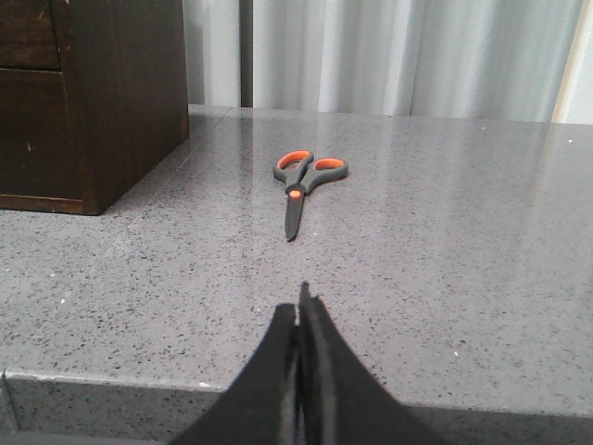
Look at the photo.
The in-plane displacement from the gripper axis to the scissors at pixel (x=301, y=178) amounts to 0.1 inches right and 2.4 inches down.
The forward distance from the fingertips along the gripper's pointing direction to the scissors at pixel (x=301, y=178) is 13.9 inches.
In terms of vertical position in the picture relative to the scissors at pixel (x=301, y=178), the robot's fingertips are further down.
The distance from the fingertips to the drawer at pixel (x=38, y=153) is 12.5 inches.
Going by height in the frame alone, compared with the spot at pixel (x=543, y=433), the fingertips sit higher.
